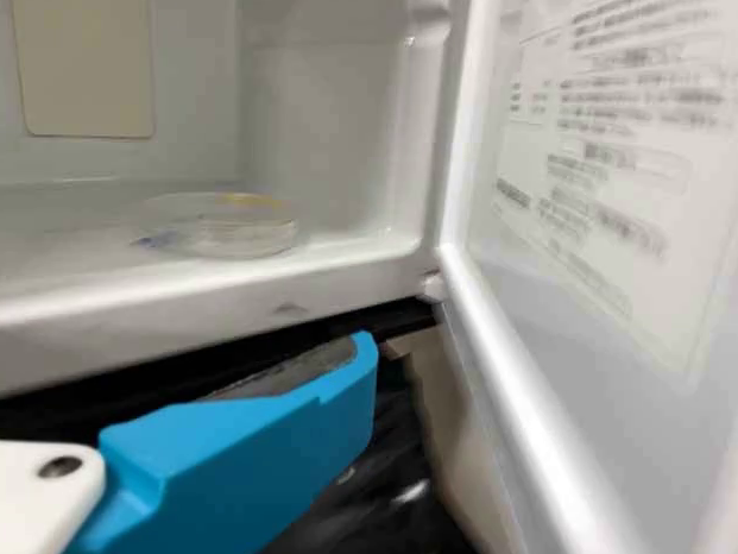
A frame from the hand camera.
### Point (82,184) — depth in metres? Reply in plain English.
From the viewpoint of this photo, point (82,184) is 0.452 m away.

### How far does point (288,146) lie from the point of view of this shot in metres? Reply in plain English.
Seen from the camera, point (288,146) lies at a depth of 0.436 m.

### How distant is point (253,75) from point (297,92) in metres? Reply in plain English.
The distance from point (297,92) to point (253,75) is 0.070 m.

